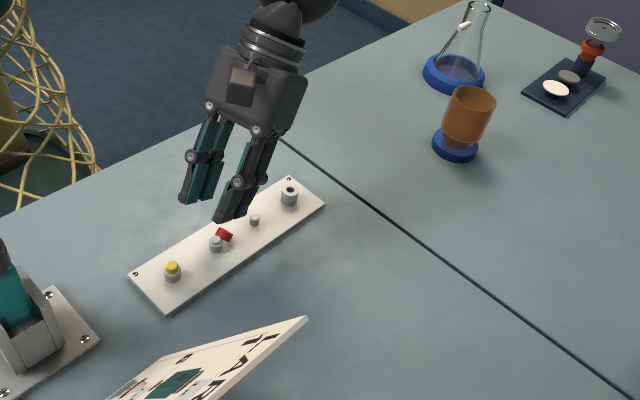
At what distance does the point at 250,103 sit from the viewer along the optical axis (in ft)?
1.482

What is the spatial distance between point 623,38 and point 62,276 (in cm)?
212.0

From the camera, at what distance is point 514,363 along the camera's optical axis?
0.572m

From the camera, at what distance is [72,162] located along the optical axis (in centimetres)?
123.3

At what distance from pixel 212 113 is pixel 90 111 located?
5.432ft

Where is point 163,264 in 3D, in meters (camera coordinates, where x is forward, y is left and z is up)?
(0.585, 0.174, -0.072)

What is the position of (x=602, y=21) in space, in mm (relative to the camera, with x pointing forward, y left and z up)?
(973, -523, 330)

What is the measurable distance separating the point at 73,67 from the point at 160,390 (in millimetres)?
2123

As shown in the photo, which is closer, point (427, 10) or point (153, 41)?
point (153, 41)

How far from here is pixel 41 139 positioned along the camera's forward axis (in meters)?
1.520

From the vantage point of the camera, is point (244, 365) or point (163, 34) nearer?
point (244, 365)

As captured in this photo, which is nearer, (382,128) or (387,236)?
(387,236)

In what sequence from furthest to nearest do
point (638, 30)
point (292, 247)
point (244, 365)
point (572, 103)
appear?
point (638, 30), point (572, 103), point (292, 247), point (244, 365)

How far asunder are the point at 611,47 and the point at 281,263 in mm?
1941

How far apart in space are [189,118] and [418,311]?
1612 millimetres

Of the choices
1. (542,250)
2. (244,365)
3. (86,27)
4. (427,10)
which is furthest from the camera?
(427,10)

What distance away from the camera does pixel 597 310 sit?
25.18 inches

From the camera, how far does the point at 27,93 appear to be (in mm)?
1987

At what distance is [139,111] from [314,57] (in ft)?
2.846

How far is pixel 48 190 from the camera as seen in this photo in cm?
139.3

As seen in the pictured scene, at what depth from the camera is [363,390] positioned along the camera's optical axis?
0.526 meters

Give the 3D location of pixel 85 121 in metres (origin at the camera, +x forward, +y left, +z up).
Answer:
(1.927, 0.859, 0.288)

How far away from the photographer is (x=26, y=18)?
3.733 feet
